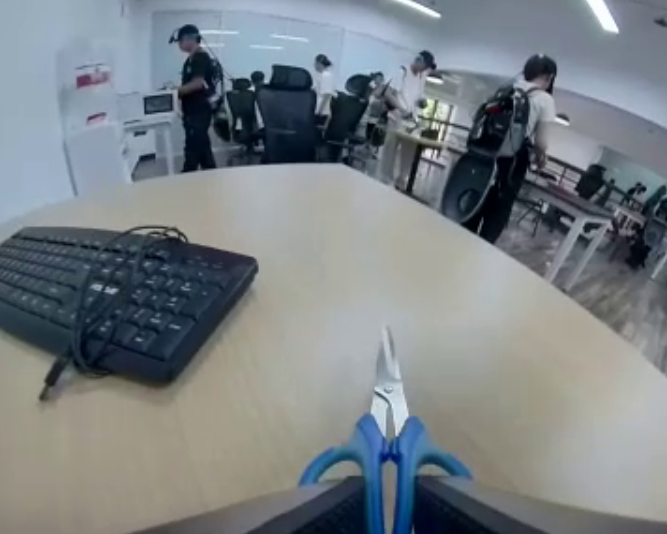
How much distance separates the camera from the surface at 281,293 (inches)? It's roughly 10.4 inches from the lens.
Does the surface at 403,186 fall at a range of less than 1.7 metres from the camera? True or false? false
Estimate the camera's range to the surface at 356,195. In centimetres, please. Roughly 55.7 centimetres from the viewpoint.
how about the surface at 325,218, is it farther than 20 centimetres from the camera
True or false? true
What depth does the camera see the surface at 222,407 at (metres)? The surface at 222,407 sits about 0.158 metres away.
